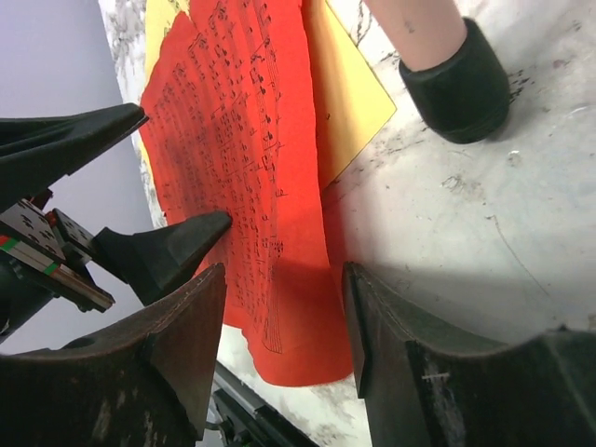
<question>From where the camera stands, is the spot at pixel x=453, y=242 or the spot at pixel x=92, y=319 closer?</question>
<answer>spot at pixel x=453, y=242</answer>
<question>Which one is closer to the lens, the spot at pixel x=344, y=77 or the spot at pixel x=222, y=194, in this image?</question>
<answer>spot at pixel x=344, y=77</answer>
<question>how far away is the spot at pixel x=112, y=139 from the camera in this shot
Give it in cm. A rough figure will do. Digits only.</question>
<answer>18</answer>
